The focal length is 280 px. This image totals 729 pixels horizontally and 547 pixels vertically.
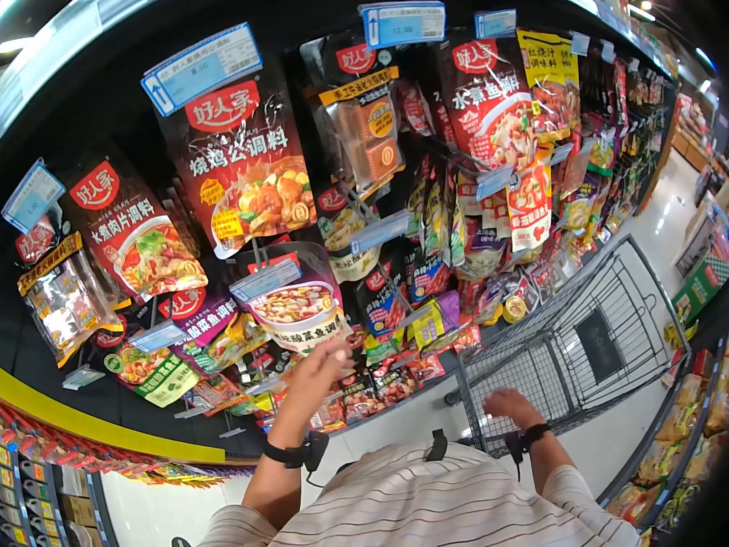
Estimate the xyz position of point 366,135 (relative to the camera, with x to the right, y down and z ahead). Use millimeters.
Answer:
(6, -182, 340)

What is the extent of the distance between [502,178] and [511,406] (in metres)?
0.46

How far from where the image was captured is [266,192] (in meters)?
0.33

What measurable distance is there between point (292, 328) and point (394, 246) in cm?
37.1

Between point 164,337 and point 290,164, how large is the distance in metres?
0.28

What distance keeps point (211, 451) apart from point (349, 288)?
0.65m

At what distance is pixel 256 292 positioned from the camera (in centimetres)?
32.7

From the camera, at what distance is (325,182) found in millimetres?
489

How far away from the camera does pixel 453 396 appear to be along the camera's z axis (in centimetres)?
122.5

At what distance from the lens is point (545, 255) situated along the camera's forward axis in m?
1.28

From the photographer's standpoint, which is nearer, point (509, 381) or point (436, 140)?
point (436, 140)

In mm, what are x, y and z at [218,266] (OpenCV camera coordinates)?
(-246, -12, 430)

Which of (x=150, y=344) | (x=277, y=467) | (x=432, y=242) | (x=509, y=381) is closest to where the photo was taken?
(x=150, y=344)

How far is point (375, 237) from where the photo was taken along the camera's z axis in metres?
0.36

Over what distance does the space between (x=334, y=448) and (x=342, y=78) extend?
1586 millimetres

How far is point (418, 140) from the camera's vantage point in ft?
1.64

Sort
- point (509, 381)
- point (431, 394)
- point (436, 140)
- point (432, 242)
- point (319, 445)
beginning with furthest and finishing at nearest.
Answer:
point (431, 394)
point (509, 381)
point (432, 242)
point (436, 140)
point (319, 445)

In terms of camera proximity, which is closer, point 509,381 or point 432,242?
point 432,242

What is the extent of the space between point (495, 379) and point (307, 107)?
1.08 meters

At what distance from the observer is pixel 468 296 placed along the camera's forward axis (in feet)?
3.41

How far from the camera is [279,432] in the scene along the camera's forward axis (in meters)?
0.34

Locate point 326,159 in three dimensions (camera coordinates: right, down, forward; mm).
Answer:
(-64, -202, 463)

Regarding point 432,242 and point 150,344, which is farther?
point 432,242
